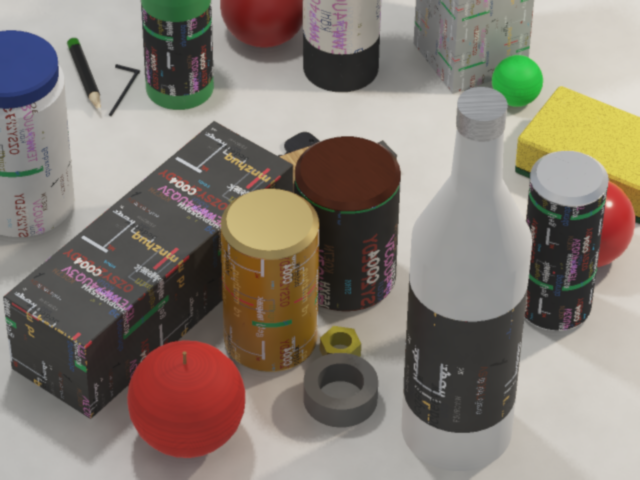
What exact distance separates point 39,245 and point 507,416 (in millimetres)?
384

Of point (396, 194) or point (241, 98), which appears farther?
point (241, 98)

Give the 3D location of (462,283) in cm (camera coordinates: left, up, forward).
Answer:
(-8.8, -2.7, 151.4)

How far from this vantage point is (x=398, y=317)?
1.742 m

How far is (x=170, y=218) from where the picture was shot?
67.05 inches

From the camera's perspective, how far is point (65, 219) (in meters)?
1.807

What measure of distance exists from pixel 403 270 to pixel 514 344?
0.699 ft

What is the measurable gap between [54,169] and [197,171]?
0.346ft

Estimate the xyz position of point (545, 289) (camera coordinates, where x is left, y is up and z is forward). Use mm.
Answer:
(-157, -34, 1702)

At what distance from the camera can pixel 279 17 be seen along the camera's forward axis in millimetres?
1901

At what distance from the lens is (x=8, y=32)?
173.4 centimetres

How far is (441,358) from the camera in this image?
5.146 feet

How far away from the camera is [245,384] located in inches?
66.80

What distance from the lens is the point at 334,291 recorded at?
67.97 inches

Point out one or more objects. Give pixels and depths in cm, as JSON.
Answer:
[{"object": "can", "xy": [352, 218], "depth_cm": 167.3}, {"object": "bottle", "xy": [466, 301], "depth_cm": 152.5}]

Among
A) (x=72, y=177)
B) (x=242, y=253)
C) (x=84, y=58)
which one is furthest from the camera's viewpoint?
(x=84, y=58)

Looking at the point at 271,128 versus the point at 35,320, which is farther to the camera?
the point at 271,128

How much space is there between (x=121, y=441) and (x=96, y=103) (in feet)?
1.091
